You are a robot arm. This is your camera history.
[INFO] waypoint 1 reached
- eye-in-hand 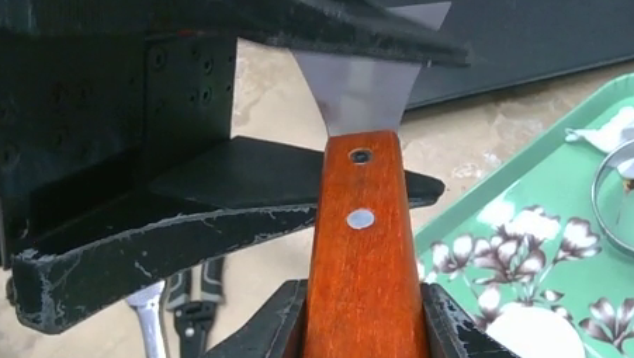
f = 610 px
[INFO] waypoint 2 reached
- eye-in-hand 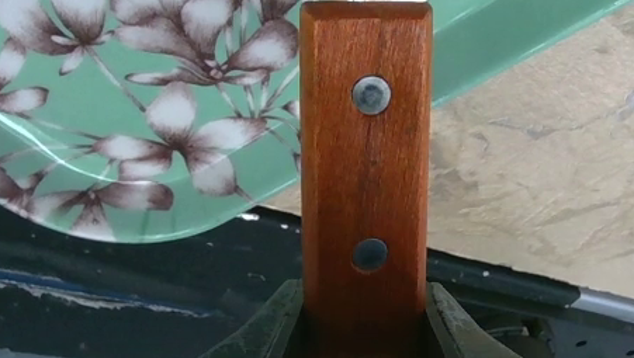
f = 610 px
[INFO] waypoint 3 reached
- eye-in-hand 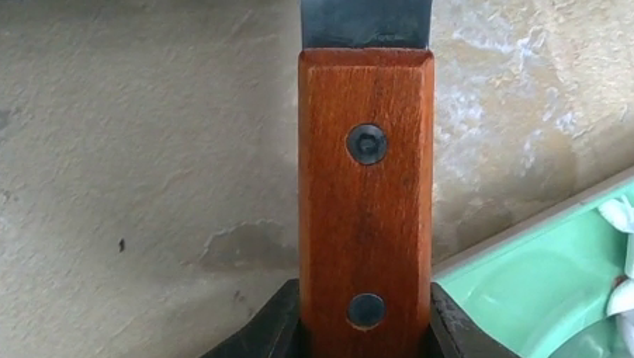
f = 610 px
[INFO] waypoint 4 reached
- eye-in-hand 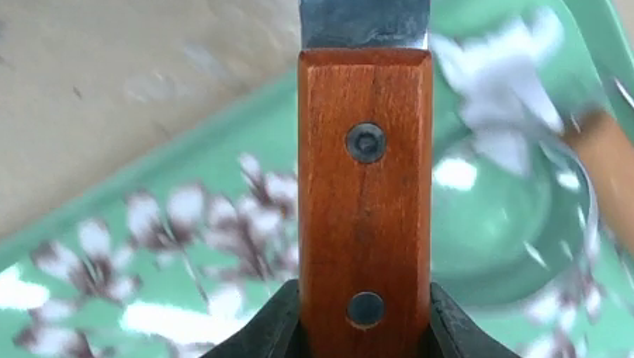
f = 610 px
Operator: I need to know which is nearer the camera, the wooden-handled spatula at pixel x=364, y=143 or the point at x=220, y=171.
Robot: The wooden-handled spatula at pixel x=364, y=143 is nearer the lens.
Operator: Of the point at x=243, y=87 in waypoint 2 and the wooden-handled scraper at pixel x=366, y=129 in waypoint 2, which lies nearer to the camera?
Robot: Pretty sure it's the wooden-handled scraper at pixel x=366, y=129 in waypoint 2.
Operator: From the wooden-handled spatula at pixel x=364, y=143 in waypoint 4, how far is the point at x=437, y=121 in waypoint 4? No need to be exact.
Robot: About 182 mm, straight-line.
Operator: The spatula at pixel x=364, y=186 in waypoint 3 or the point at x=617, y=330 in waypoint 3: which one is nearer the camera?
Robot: The nearer one is the spatula at pixel x=364, y=186 in waypoint 3.
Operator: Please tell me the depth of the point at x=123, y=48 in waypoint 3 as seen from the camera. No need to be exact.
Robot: Roughly 128 mm from the viewpoint.
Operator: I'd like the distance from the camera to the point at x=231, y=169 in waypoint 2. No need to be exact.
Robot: Around 205 mm.
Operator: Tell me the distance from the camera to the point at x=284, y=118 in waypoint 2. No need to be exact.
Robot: Close to 196 mm.
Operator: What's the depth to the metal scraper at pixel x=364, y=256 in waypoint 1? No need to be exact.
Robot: Its depth is about 132 mm.
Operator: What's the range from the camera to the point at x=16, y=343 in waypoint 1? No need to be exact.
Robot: Looks like 618 mm.
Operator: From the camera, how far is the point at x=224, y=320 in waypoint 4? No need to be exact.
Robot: About 279 mm from the camera.
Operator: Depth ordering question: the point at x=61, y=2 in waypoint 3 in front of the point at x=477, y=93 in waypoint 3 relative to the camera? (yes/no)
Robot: yes
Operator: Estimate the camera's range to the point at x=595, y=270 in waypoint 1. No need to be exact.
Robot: The point at x=595, y=270 in waypoint 1 sits about 411 mm away.
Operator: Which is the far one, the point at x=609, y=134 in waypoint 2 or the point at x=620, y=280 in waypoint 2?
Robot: I'd go with the point at x=620, y=280 in waypoint 2.
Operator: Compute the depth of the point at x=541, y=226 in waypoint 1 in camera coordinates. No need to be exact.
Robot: About 441 mm.
